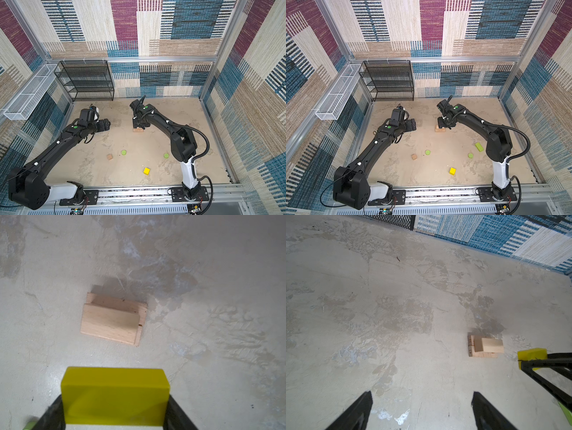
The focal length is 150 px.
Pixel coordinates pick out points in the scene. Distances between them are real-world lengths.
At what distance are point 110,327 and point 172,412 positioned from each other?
91 millimetres

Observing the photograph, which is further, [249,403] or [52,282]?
[249,403]

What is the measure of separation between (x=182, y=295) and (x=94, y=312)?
11.2cm

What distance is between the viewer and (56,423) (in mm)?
71

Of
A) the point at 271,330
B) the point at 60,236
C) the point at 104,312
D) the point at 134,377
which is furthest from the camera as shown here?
the point at 271,330

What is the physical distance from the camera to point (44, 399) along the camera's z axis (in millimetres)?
197

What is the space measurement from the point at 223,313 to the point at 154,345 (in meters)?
0.092

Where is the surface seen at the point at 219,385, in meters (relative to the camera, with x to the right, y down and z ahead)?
(0.097, 0.077, 0.218)

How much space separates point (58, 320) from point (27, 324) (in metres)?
0.046

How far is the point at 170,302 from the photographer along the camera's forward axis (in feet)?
0.646

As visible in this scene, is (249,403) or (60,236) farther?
(249,403)

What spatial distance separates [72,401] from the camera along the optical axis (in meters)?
0.078

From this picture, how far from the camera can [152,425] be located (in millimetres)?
90

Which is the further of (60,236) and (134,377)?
(60,236)

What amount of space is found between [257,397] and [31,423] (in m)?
0.318

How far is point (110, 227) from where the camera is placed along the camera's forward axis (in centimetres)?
17.7

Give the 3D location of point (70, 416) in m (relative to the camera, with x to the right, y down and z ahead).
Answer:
(-0.042, 0.051, 0.080)

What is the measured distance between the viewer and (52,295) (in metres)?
0.179

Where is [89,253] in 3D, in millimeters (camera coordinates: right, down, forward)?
(-69, -83, 178)

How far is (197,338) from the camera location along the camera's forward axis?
0.207 meters

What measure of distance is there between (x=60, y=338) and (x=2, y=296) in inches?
3.85

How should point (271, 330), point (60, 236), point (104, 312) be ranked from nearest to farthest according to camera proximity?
point (104, 312), point (60, 236), point (271, 330)

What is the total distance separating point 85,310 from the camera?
145 mm
